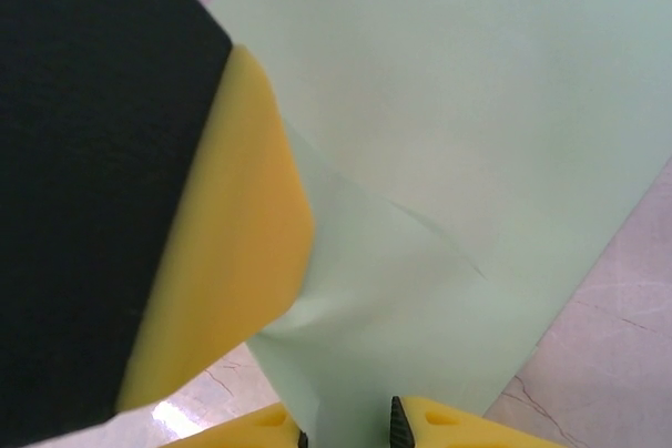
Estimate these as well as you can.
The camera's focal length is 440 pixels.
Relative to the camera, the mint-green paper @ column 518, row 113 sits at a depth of 114 millimeters.
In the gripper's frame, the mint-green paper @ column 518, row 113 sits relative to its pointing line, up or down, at 55 millimeters up.
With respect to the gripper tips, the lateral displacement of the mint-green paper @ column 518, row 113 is 42 millimeters to the right.
